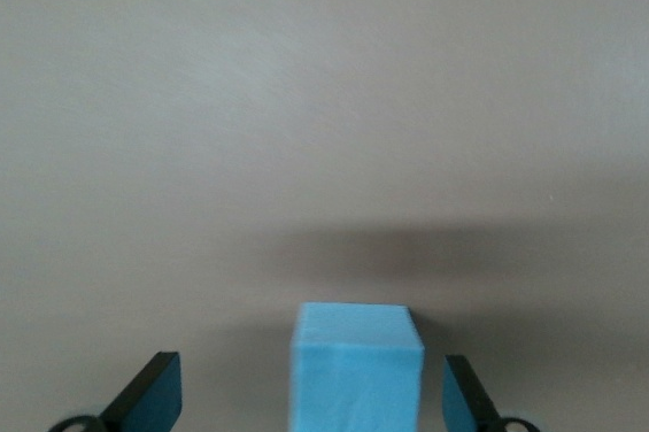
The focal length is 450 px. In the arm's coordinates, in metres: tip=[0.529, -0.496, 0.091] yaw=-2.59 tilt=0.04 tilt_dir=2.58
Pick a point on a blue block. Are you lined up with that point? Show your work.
Blue block: pixel (353, 392)
Going straight down, the gripper lands at: (314, 346)
Gap right in the image ~ 0.015 m
Gap up in the image ~ -0.018 m
Image right, in the arm's axes = (cos(yaw), sin(yaw)) = (cos(-2.59), sin(-2.59)) = (-0.852, -0.524)
Image up, in the arm's axes = (-sin(yaw), cos(yaw)) = (0.524, -0.852)
Move = gap right * image right + gap up * image up = 0.015 * (-0.852, -0.524) + (-0.018) * (0.524, -0.852) = (-0.022, 0.007) m
Goal = tip + move = (0.529, -0.496) + (-0.022, 0.007) = (0.507, -0.489) m
Length of the move = sqrt((-0.022)**2 + 0.007**2) = 0.023 m
Lined up (within 0.02 m)? 0.023 >= 0.02, so no
